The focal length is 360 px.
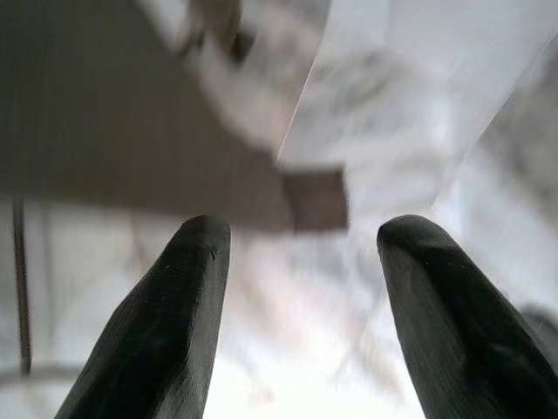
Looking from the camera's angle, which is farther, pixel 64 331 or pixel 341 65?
pixel 64 331

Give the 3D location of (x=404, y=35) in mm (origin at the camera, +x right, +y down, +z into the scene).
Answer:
(230, -326, 655)

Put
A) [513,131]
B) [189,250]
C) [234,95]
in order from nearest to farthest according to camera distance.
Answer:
[189,250], [513,131], [234,95]

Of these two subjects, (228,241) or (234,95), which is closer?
(228,241)

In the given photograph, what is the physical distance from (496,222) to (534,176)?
99 millimetres

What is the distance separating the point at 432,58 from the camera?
643mm

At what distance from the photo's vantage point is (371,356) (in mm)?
657

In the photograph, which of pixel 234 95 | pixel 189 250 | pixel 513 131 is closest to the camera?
pixel 189 250

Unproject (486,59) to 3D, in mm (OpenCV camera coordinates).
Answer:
(366, -268, 624)

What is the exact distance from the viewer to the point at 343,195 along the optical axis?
66.3 centimetres

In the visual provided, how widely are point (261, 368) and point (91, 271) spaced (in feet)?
1.521

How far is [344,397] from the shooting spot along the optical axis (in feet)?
2.194

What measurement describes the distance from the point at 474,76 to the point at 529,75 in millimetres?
89

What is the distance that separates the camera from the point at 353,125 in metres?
0.668

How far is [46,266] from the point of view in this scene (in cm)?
85.0

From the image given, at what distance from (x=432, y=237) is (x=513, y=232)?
0.642m

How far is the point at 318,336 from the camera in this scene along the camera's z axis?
67.8cm

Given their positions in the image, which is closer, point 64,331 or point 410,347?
point 410,347

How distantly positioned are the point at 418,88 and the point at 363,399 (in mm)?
594

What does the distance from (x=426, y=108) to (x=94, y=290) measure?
0.825m

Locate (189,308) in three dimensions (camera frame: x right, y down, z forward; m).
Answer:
(-0.017, 0.018, 0.062)

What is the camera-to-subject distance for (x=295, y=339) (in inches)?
27.09

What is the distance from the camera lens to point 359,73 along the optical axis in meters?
0.669
